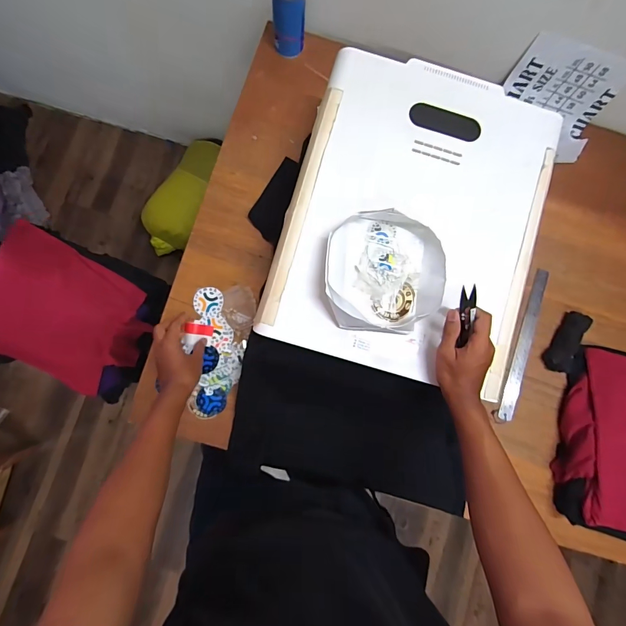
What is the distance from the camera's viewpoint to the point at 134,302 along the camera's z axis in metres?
0.933

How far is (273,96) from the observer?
759mm

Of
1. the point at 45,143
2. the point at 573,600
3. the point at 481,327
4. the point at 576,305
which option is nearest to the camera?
the point at 573,600

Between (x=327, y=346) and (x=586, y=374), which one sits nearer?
(x=327, y=346)

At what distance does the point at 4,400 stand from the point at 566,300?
1.909 meters

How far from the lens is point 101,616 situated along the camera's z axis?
28.3 centimetres

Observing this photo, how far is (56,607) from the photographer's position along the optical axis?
28.1 cm

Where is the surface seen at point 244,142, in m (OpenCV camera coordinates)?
(-0.144, -0.361, 0.748)

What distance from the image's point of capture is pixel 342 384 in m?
0.722

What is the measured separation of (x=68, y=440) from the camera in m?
1.407

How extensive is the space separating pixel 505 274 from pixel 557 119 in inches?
11.16

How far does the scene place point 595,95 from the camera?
724 mm

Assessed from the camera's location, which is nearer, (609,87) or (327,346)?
(327,346)

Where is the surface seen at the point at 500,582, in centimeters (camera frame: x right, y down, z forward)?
(19.2, 27.7, 36.4)

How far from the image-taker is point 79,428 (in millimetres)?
1431

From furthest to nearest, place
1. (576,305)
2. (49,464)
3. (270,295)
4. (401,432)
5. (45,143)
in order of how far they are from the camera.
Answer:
(45,143), (49,464), (576,305), (401,432), (270,295)

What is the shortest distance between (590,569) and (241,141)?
210.7 centimetres

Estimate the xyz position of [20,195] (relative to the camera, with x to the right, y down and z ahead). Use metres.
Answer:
(-1.237, -0.495, 1.496)

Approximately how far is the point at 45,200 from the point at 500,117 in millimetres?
1733

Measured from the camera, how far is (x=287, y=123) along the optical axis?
760 mm

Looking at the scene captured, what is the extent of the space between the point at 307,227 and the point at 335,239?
0.056m

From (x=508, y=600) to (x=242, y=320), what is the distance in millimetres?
557
